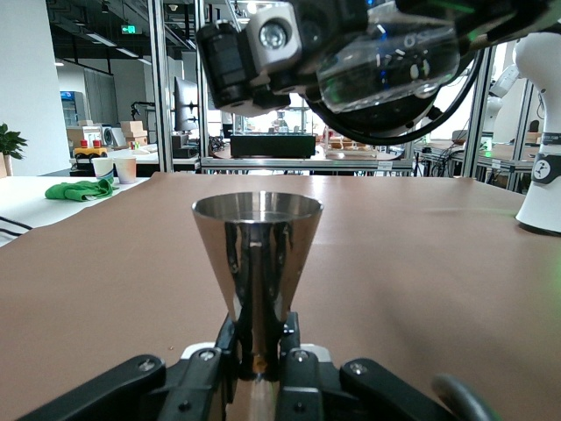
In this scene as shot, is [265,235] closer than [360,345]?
Yes

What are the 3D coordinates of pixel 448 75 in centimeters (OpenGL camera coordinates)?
(8.5, 7.1, -17.3)

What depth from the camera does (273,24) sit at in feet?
0.54

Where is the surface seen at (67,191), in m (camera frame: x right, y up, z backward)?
(-0.586, 0.062, -0.919)

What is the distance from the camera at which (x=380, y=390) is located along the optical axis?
0.10 m

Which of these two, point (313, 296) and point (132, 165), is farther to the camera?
point (132, 165)

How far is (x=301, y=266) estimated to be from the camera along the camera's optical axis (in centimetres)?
11.4

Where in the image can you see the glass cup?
[390, 60]

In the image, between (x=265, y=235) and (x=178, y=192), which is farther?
(x=178, y=192)

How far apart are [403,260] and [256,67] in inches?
16.79

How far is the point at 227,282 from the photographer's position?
0.360 feet

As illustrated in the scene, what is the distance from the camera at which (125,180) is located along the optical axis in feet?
3.83

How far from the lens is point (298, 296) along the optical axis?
0.41 m

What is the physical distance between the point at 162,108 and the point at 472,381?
121.9cm

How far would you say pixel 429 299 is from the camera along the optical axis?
1.329ft

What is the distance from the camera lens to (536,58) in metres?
0.61

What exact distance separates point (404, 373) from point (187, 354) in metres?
0.23

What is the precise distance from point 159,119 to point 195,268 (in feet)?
2.98

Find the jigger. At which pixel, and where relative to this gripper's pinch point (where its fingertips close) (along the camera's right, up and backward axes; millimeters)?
(258, 250), offset (3, 52, 63)
